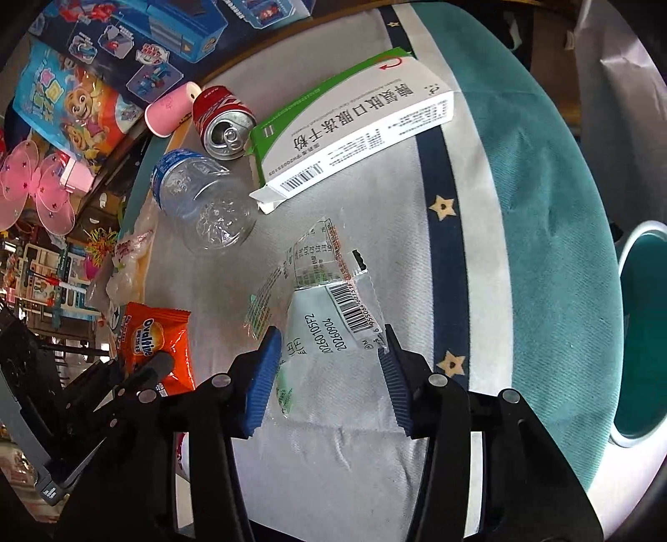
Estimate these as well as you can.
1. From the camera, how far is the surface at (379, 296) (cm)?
14.6 cm
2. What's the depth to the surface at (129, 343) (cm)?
14.1 cm
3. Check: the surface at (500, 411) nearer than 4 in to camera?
yes
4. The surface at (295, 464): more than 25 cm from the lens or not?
no
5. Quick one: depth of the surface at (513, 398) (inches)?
2.4 in
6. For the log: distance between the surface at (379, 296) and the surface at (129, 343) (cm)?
18.1 cm
